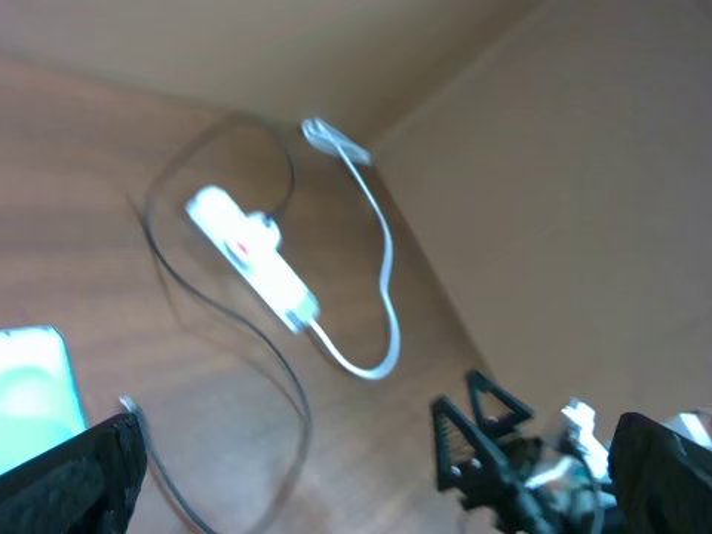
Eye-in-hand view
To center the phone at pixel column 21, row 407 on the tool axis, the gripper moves 26.3 cm to the left and 17.2 cm down.
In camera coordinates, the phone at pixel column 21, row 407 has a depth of 34.8 cm.
